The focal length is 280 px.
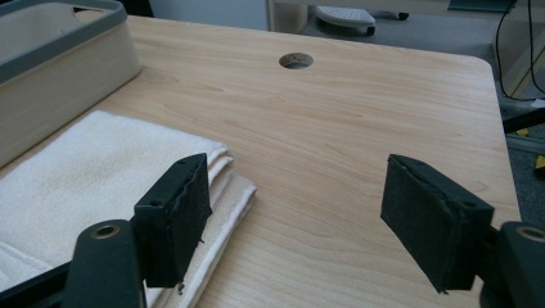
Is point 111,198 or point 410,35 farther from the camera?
point 410,35

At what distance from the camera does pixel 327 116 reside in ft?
1.013

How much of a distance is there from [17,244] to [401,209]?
0.702 ft

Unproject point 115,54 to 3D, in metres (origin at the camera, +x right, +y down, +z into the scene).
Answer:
(-0.199, -0.128, 0.353)

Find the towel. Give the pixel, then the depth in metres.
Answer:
(97,186), 0.198 metres

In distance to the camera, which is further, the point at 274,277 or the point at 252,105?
the point at 252,105

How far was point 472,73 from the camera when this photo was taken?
0.350 metres

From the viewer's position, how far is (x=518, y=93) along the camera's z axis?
4.091ft

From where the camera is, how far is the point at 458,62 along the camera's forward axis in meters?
0.371

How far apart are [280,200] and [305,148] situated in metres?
0.066

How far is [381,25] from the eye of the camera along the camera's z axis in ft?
5.831

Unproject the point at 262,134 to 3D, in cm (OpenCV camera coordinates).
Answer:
(-0.9, -2.2, 29.5)

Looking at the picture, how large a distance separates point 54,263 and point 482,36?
2.086m

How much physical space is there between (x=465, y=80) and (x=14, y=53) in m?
0.620

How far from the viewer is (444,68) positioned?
36.2 centimetres

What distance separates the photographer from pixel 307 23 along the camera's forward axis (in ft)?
6.126

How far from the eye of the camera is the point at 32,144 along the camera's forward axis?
0.983 feet

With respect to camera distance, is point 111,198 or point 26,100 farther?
point 26,100
